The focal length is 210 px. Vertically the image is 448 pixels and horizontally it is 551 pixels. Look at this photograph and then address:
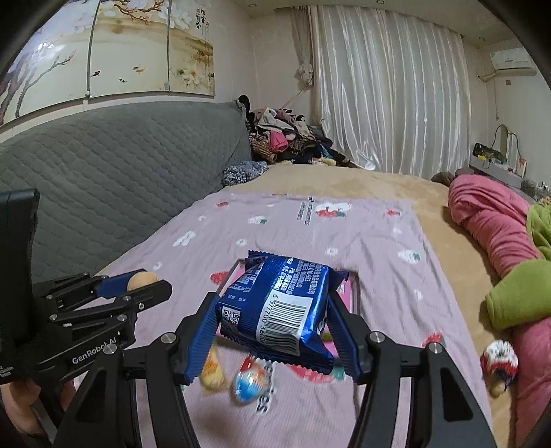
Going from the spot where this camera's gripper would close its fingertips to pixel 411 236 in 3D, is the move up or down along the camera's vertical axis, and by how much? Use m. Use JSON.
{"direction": "up", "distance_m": 0.050}

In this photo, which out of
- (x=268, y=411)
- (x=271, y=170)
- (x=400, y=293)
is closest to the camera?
(x=268, y=411)

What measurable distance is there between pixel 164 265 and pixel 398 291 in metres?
0.645

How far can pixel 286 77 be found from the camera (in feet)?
6.850

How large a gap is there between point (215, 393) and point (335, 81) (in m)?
2.743

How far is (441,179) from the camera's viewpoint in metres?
1.240

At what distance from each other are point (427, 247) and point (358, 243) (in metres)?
0.245

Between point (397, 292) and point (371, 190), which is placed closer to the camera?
point (397, 292)

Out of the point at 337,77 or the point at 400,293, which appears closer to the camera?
the point at 400,293

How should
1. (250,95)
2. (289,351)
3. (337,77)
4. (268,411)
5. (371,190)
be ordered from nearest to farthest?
(289,351) < (268,411) < (371,190) < (337,77) < (250,95)

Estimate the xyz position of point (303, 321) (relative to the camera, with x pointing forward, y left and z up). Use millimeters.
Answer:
(90, -13, -36)

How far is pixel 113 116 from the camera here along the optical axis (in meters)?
0.574

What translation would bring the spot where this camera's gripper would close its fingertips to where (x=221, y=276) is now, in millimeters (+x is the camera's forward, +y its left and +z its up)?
(411, 137, -58)

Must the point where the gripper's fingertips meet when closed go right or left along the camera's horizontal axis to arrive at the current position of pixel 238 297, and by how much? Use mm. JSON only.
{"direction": "left", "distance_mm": 19}

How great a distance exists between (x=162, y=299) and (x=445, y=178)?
1836 millimetres

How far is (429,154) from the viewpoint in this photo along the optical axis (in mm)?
1987

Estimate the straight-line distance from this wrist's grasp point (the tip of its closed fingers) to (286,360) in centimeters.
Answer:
4.4

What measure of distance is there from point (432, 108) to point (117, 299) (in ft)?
10.144

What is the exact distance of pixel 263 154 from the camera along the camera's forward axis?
1700 mm

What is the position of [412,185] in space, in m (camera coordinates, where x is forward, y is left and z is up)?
(1.128, -0.901, 0.358)

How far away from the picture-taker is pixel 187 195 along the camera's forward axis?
1030mm

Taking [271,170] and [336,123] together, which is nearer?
[271,170]

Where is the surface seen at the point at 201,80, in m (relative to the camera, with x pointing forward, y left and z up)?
(1.254, 0.577, 1.278)

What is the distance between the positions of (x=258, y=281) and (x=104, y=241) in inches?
30.32

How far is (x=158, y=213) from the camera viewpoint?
2.791 feet

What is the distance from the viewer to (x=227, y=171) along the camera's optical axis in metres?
1.327

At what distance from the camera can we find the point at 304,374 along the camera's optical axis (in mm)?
306
